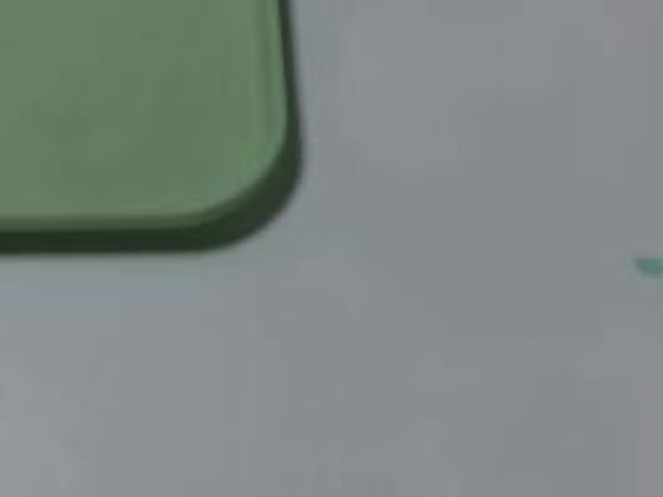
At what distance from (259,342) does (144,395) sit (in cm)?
3.3

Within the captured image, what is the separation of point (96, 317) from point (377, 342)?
0.074m

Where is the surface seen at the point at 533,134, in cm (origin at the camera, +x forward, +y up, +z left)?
(43.9, 3.3, -5.8)

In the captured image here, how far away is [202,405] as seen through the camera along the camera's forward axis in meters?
0.390

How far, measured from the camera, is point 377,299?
40.9 cm

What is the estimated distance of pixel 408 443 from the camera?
39.0 cm

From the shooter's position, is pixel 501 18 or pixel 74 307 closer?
pixel 74 307

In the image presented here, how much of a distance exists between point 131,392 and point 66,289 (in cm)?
3.4

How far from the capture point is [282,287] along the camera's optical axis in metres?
0.408

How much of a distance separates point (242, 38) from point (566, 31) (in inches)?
3.88

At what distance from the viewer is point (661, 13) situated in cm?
46.4

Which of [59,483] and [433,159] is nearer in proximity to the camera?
[59,483]

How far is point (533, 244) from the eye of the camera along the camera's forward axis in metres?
0.421

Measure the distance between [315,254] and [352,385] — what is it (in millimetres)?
39

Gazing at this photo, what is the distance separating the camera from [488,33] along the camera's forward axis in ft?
1.495

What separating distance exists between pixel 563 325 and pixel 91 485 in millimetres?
131

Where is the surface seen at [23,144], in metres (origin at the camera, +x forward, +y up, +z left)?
(0.417, 0.029, 0.085)

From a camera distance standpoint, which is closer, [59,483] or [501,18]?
[59,483]

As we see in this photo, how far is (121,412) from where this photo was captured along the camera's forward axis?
0.387 metres

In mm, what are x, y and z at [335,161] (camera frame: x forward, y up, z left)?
(428, 24, -1)

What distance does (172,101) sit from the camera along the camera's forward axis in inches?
16.85
